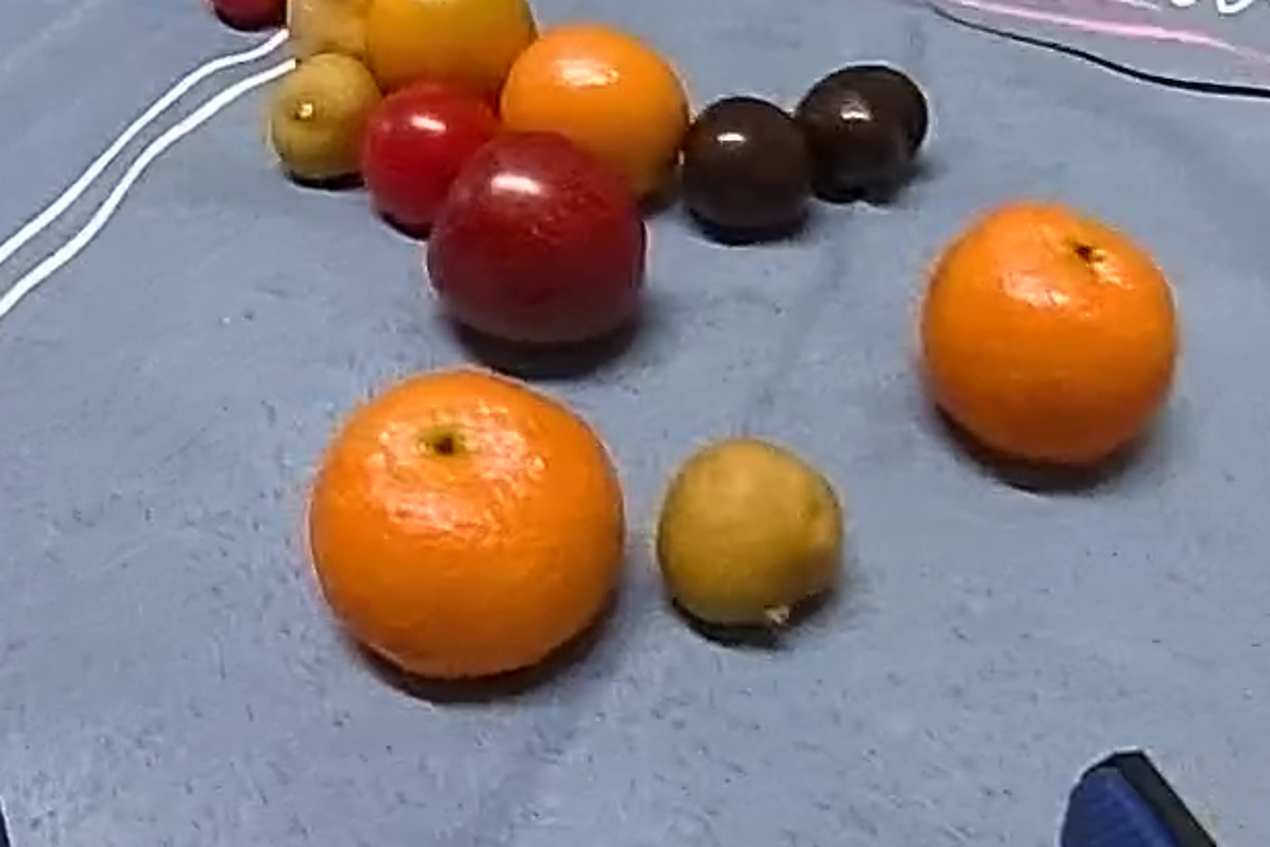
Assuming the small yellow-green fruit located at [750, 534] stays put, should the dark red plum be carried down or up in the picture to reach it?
Down
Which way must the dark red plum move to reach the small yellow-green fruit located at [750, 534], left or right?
Right
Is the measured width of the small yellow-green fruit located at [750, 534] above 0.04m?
No
